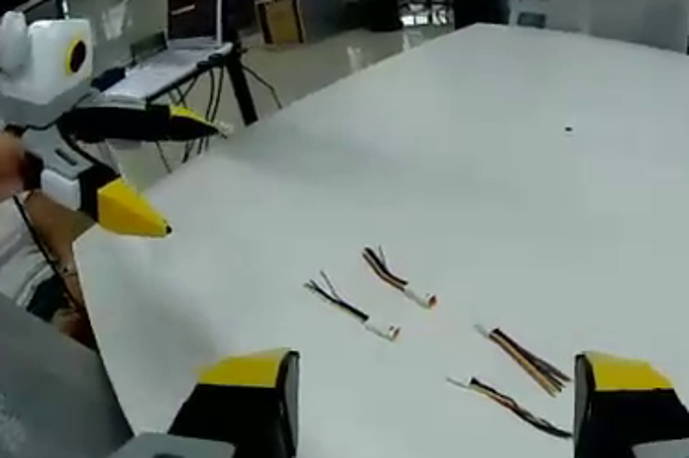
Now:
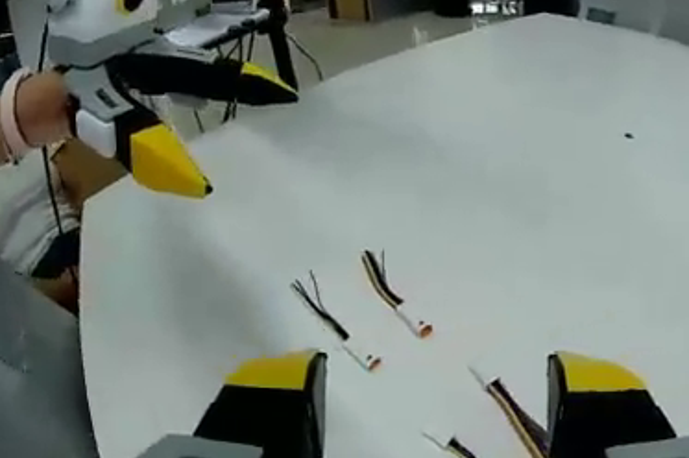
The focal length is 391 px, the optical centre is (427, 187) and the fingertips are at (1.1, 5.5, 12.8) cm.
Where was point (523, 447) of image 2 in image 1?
[532, 379]
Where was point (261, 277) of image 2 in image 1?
[273, 282]
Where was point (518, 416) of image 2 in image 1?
[523, 356]
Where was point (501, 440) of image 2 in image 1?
[513, 375]
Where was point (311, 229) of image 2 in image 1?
[310, 237]
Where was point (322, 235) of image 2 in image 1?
[320, 238]
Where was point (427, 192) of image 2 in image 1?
[406, 194]
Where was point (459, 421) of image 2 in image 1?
[474, 365]
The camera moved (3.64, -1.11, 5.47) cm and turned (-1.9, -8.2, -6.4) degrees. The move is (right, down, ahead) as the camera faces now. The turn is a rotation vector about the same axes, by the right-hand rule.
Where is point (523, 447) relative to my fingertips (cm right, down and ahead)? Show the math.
Same point in image 1: (532, 379)
Lens distortion: too large to triangulate
Estimated depth ≈ 16.8 cm
Right of the camera ≈ 5.0 cm
Down from the camera ≈ 13.7 cm
From the fingertips = (right, down, depth) − fingertips = (5.0, 13.7, 16.8) − (1.1, 5.5, 12.8) = (3.9, 8.2, 4.0) cm
Between the fingers? no
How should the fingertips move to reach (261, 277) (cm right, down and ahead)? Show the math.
Same point in image 1: (273, 282)
Lens distortion: noticeable, but triangulation still works here
Corrected for the turn = (273, 282) rotated by (1.9, 8.2, 6.4) degrees = (327, 251)
Disparity in x = 327 − 261 = 66 px
Pixels from centre = 327 − 427 = -100 px
Depth = (focal length × move right − pixels from centre × move ahead) / disparity = (391 × 3.64 − (-100) × 5.47) / 66 = (1423.24 − (-547)) / 66 = 1970.24 / 66 = 29.9 cm
Right of the camera ≈ -13.8 cm
Down from the camera ≈ 7.5 cm
From the fingertips = (right, down, depth) − fingertips = (-13.8, 7.5, 29.9) − (1.1, 5.5, 12.8) = (-14.9, 2.0, 17.1) cm
Between the fingers? no
